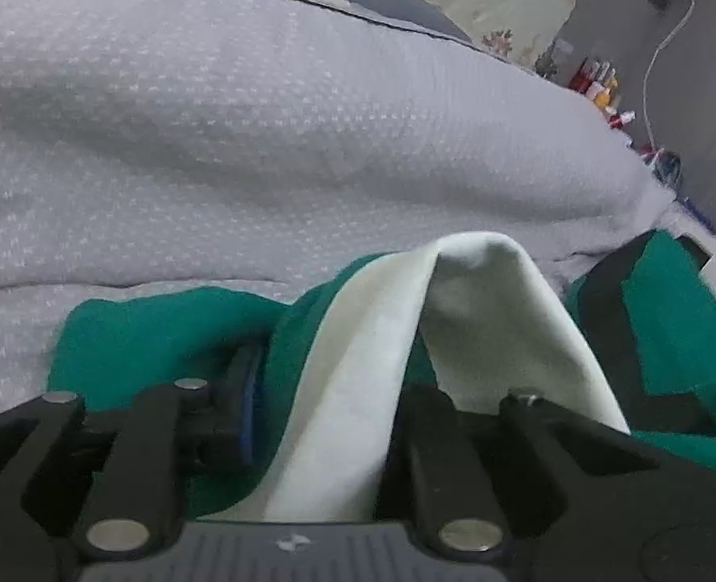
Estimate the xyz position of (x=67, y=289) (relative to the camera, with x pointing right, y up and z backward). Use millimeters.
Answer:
(-115, -1, -221)

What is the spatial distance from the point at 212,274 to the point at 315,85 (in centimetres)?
10.7

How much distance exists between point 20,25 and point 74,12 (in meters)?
0.027

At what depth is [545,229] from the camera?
0.489 m

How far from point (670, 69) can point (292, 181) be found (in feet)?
4.662

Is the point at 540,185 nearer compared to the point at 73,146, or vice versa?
the point at 73,146

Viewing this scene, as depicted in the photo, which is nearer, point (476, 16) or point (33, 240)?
point (33, 240)

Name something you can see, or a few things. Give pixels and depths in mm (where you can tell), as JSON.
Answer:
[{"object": "bedspread", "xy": [58, 133], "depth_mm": 212}, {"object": "cream band", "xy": [458, 308]}]

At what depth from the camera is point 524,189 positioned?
1.437 feet

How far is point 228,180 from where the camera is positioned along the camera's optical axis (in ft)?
0.901

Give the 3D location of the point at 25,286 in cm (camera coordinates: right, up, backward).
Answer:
(-13.0, -0.1, -21.2)

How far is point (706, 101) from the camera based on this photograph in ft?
4.213

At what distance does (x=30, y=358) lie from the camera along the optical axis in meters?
0.191

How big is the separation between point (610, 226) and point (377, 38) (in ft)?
1.064

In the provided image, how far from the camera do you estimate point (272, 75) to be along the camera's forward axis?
0.272 metres

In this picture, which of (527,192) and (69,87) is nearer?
(69,87)

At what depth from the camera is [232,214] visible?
28.4 cm

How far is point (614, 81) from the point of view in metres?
1.316
